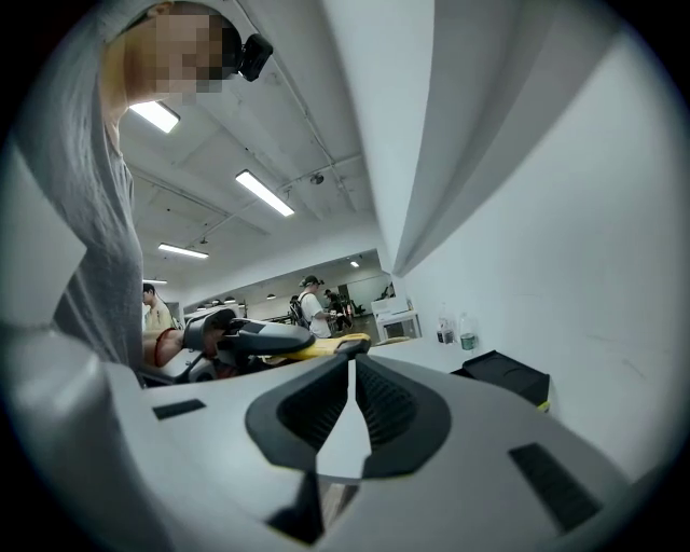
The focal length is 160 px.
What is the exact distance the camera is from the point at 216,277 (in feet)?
13.364

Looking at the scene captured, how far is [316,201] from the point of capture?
9.744ft

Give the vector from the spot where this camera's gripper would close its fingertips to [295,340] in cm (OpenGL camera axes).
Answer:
(-4.6, -1.3, -4.4)

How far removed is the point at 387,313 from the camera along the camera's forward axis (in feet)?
8.455

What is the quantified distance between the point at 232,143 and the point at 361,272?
383.9cm

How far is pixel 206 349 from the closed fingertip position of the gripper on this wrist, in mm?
151

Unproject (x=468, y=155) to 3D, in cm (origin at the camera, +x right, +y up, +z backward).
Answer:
(33.6, 33.5, -34.2)

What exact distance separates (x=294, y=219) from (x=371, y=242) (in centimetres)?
185.9

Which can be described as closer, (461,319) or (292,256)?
(461,319)

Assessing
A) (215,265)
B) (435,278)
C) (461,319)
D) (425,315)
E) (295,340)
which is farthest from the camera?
(215,265)

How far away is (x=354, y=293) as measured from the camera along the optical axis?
4430 millimetres

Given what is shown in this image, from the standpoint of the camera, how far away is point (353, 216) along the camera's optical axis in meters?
3.468

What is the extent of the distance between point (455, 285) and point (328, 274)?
155.65 inches

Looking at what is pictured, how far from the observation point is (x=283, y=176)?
2077 mm

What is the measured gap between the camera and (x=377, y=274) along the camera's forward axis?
439.2cm

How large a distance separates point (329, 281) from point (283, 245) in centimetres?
157.6

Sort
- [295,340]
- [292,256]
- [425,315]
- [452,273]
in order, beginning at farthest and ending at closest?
1. [292,256]
2. [425,315]
3. [452,273]
4. [295,340]

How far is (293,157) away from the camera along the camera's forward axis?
1.965m

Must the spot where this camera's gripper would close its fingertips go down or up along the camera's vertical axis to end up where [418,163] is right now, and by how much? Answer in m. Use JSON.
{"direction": "up", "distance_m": 0.359}

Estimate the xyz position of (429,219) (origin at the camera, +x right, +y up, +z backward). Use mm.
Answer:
(430, 292, -806)

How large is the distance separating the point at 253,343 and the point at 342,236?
342.9 centimetres

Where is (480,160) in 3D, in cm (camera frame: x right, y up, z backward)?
(34.0, 29.6, -30.6)

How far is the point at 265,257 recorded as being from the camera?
3.793 metres

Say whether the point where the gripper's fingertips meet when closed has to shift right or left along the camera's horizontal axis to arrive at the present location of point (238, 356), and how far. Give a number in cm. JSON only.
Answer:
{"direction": "left", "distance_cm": 11.7}

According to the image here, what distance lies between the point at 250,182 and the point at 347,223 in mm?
2152

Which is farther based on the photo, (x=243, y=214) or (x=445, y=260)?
(x=243, y=214)
